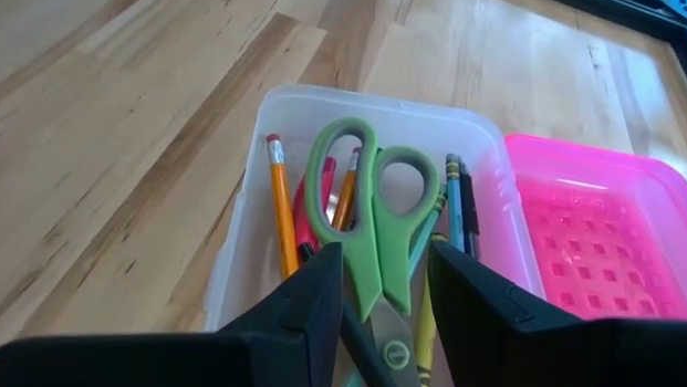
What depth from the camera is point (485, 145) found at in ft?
0.680

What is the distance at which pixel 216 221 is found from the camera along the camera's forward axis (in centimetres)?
17.9

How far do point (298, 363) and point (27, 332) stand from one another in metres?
0.146

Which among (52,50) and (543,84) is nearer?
(52,50)

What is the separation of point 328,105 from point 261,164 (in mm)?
50

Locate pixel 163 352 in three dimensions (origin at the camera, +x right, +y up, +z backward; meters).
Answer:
(-0.018, -0.016, -0.035)

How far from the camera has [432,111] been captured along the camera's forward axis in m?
0.209

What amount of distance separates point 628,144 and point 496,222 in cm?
20.1

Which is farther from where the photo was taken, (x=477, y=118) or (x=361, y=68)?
(x=361, y=68)

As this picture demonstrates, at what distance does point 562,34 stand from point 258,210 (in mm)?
377

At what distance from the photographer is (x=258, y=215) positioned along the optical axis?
0.608 ft

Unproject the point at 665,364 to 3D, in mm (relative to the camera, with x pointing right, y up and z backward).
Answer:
(32, -17, -34)

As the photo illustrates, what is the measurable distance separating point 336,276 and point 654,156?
33.4 centimetres

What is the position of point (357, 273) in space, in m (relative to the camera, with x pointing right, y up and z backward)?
(0.006, -0.031, -0.138)

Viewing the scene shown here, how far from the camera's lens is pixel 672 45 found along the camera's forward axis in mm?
417

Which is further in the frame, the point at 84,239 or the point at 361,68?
the point at 361,68

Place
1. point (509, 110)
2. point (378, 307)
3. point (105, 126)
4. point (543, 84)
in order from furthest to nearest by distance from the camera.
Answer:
point (543, 84) → point (509, 110) → point (105, 126) → point (378, 307)

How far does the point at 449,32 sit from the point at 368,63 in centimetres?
10.4

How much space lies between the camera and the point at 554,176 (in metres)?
0.238

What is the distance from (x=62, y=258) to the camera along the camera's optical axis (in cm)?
15.5

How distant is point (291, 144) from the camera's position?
0.212 m

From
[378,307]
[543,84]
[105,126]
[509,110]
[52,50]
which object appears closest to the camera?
[378,307]

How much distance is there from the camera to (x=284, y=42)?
0.874 feet
